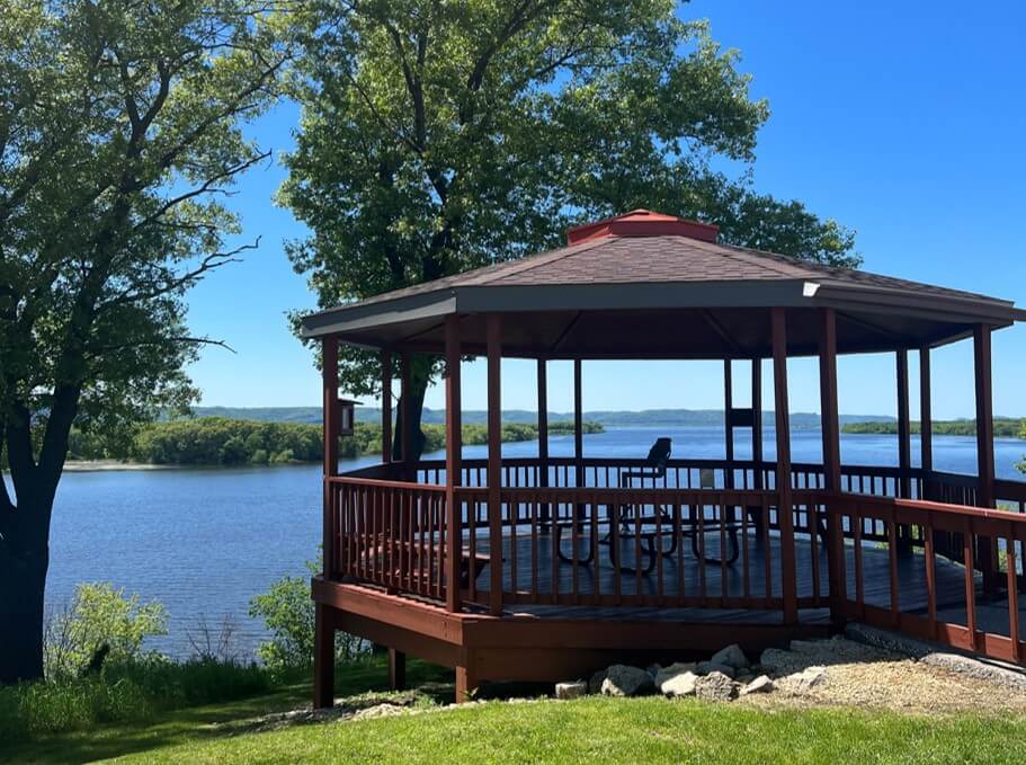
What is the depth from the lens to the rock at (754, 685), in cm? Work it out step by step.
Edges: (740, 689), (773, 685)
Physical size across the line of sight ≈ 19.9 cm
Size in the image = sqrt((773 - 740)^2 + (689 - 685)^2) = 33 px
Focal length ≈ 860 px
Depth = focal length * physical size / size in the image = 860 * 19.9 / 33 = 518.6 cm
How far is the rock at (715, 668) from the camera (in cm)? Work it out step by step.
Edges: (696, 668), (735, 671)
Physical size across the line of sight ≈ 25.7 cm
Size in the image = sqrt((735 - 696)^2 + (671 - 668)^2) = 39 px
Depth = focal length * physical size / size in the image = 860 * 25.7 / 39 = 566.7 cm
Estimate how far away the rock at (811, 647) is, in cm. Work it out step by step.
Edges: (788, 649), (828, 648)
Physical size across the line of sight ≈ 26.1 cm
Size in the image = sqrt((828 - 788)^2 + (649 - 648)^2) = 40 px
Depth = focal length * physical size / size in the image = 860 * 26.1 / 40 = 561.1 cm
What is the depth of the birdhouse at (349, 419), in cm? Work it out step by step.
Edges: (346, 399), (346, 436)
Physical size across the line of sight ≈ 34.5 cm
Size in the image = 436 - 399 = 37 px
Depth = focal length * physical size / size in the image = 860 * 34.5 / 37 = 801.9 cm
